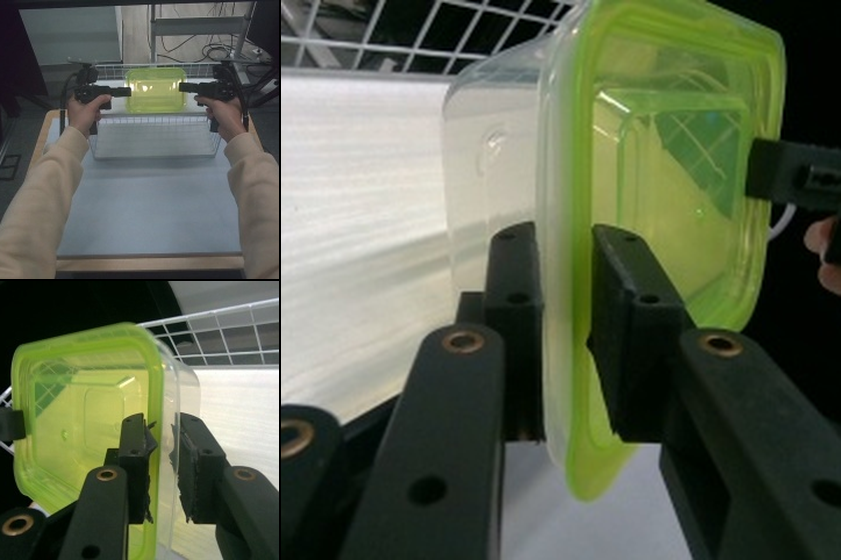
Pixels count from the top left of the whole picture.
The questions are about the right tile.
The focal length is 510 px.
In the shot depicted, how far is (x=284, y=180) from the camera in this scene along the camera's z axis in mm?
324

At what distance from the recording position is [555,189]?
0.342 feet

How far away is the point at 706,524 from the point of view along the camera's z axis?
6.8 centimetres

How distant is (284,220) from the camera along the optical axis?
0.325 meters

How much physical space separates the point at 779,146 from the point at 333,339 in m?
0.292

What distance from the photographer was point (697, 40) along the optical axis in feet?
0.582

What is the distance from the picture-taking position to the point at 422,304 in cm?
39.1

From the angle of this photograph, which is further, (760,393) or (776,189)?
(776,189)

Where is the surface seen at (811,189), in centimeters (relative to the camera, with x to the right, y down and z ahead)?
(9.7, -3.5, 20.3)

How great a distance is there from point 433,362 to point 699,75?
0.538 feet

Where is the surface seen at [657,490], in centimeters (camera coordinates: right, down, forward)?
(8.4, 18.6, 45.0)

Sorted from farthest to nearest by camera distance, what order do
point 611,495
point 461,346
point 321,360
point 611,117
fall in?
point 611,495, point 321,360, point 611,117, point 461,346

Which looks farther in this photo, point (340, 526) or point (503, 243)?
point (503, 243)

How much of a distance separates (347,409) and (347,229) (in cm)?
12.6

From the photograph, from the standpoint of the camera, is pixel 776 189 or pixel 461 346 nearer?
pixel 461 346

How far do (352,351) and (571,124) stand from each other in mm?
295

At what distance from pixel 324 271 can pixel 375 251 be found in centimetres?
4.0

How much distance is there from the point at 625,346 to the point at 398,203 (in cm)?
33.1

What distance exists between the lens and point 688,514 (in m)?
0.073

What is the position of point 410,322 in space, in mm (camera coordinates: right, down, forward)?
(-116, 33, 382)

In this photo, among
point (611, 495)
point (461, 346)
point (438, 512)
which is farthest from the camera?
point (611, 495)

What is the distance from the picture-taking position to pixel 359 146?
35.4cm

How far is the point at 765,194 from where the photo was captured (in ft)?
0.662
